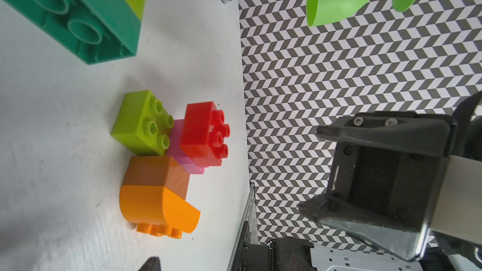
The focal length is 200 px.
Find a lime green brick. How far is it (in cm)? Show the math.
Pixel: (144, 122)
Endpoints: (135, 153), (155, 97)
Span in pixels = √((155 - 135)² + (153 - 97)²) = 59 px
Physical span ≈ 3.9 cm
Distance from the camera = focal length · physical span / span in pixels = 200 · 3.9 / 59 = 13.2 cm
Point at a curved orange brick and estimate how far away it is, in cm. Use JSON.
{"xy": [152, 207], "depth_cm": 12.6}
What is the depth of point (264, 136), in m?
0.691
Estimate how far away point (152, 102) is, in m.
0.132
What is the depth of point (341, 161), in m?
0.178
